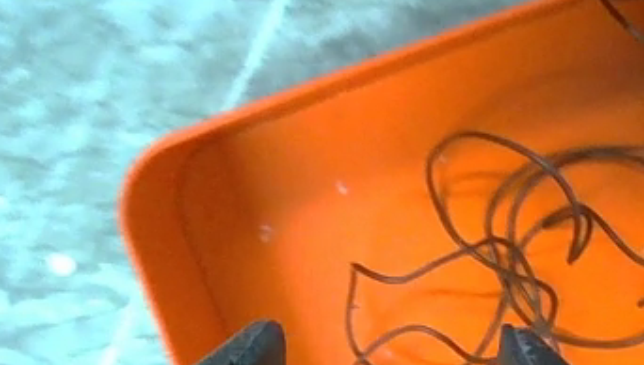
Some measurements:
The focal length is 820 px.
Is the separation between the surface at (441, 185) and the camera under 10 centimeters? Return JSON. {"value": false}
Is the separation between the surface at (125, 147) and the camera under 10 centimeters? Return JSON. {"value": false}
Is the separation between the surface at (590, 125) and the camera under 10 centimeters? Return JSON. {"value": false}
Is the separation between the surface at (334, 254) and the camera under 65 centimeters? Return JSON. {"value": true}
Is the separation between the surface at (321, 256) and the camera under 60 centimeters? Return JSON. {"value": true}
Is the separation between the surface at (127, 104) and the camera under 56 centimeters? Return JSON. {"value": true}
